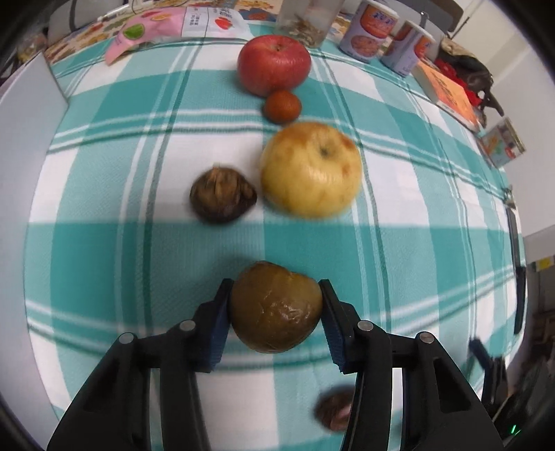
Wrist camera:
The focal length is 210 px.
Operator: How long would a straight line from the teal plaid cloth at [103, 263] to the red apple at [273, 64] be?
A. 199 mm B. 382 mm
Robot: A
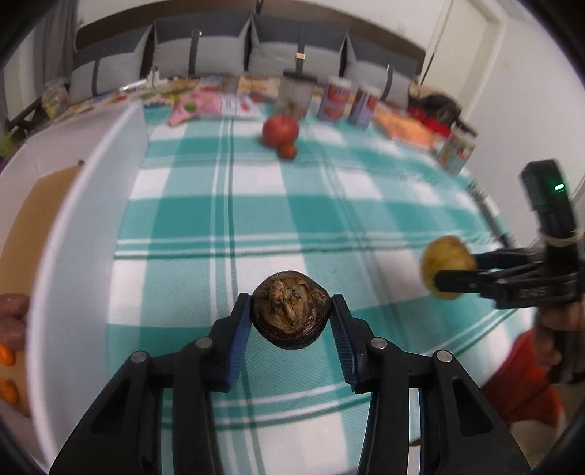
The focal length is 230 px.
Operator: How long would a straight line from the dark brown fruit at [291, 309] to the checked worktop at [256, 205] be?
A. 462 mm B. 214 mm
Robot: B
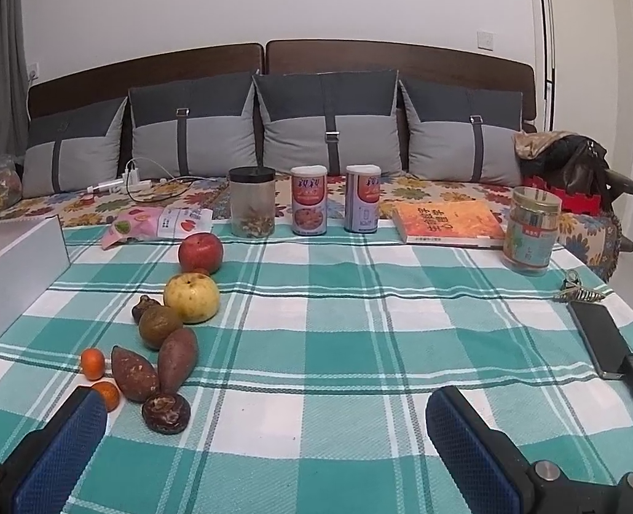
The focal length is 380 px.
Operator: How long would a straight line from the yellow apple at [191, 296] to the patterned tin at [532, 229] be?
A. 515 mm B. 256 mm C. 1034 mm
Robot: A
